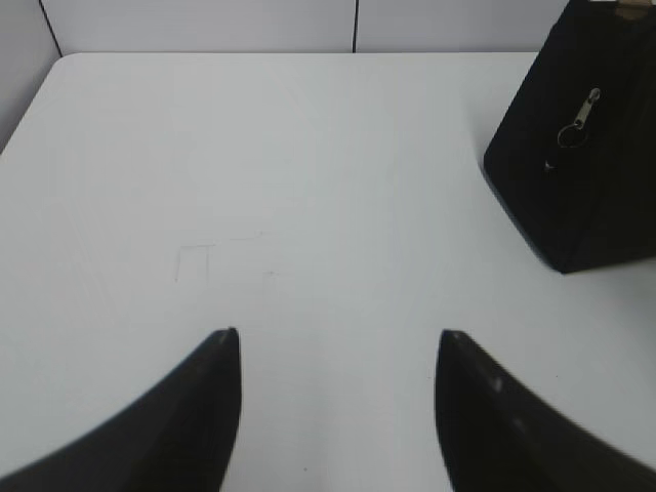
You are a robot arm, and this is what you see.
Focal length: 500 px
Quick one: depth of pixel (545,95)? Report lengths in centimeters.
40.4

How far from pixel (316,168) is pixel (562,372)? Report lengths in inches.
11.7

